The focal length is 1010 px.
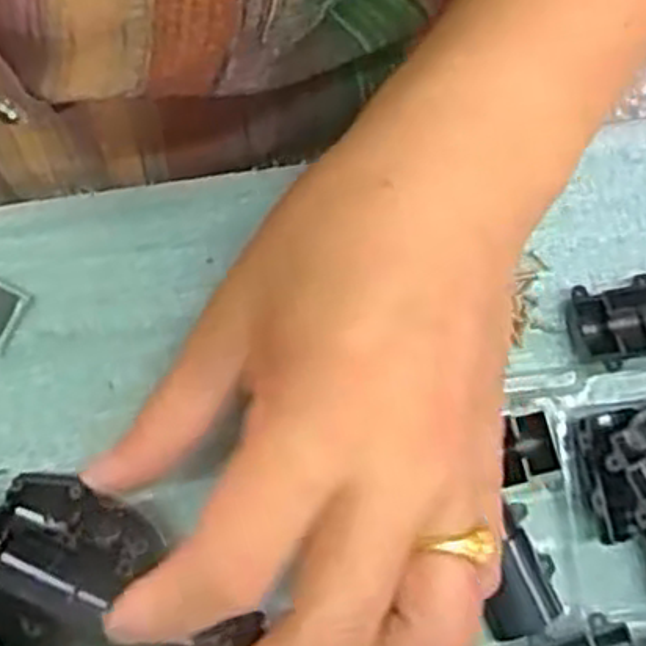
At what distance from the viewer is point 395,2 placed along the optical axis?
0.320 meters

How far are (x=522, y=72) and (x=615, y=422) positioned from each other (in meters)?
0.120

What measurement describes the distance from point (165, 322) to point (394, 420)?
0.121 metres

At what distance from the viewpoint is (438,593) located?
23.3cm

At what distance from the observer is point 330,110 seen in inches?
14.14

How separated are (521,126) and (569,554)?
0.137m

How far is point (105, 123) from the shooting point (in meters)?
0.327

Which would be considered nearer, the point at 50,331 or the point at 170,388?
the point at 170,388

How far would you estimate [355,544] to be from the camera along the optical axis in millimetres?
226

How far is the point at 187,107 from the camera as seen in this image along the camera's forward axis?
0.329 meters

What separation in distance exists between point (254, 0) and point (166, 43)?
26 millimetres

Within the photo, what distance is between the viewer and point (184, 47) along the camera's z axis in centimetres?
24.9

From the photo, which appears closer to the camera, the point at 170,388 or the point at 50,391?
the point at 170,388

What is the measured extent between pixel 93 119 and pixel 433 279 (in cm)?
14.7

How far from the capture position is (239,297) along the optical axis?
25.2 centimetres

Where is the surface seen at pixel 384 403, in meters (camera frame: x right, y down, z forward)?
(0.013, 0.017, 0.222)

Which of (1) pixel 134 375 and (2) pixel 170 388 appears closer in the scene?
(2) pixel 170 388

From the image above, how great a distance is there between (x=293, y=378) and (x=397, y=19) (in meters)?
0.152

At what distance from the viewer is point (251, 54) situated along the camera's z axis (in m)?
0.260

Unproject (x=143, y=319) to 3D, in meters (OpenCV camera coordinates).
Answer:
(-0.058, -0.001, 0.322)

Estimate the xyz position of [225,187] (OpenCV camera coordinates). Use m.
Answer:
(-0.032, -0.044, 0.325)
